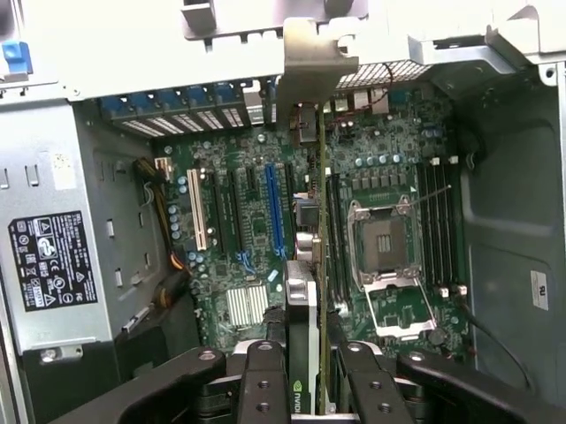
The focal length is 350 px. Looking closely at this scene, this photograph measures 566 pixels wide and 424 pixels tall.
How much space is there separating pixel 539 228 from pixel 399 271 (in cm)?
14.5

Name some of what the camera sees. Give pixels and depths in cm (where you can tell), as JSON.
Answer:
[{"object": "gpu", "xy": [311, 266]}, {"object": "CPU socket", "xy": [385, 256], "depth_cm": 38.8}]

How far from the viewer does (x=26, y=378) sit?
237mm

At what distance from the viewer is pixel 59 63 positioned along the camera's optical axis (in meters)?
0.225

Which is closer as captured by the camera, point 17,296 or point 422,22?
point 17,296

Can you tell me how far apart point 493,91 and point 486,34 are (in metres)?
0.068

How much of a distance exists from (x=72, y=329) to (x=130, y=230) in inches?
3.52

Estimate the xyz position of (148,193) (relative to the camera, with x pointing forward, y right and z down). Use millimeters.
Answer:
(334, -129, -22)

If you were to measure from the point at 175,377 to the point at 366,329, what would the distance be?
0.340m

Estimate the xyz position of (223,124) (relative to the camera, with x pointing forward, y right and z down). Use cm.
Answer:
(34.4, -5.8, -9.0)

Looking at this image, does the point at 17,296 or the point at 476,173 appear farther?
the point at 476,173

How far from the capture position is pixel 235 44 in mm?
387

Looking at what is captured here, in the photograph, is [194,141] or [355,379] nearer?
[355,379]

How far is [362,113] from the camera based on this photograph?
375 millimetres

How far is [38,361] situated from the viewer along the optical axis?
0.238 metres

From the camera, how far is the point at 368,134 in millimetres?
378

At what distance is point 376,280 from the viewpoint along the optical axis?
1.263ft

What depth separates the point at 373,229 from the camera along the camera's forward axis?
15.15 inches
